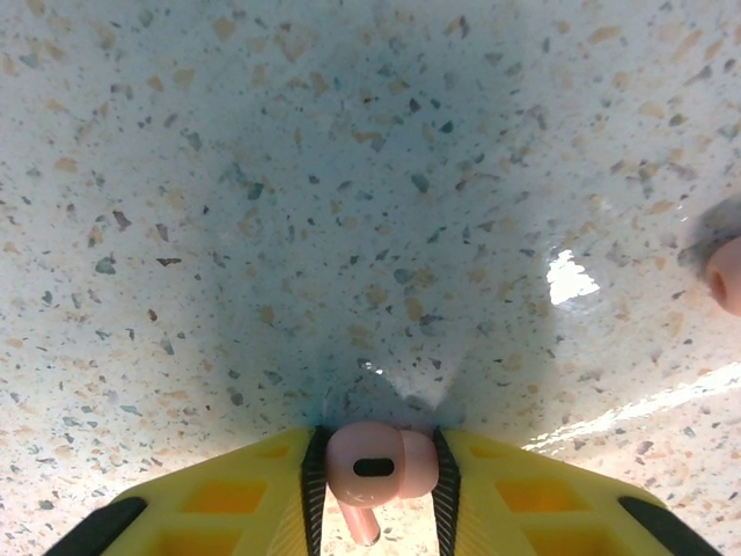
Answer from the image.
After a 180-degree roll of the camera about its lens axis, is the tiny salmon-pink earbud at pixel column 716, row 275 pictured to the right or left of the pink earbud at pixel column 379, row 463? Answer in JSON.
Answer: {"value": "left"}
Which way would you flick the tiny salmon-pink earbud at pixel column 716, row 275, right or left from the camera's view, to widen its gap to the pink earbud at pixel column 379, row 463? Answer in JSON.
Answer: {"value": "right"}
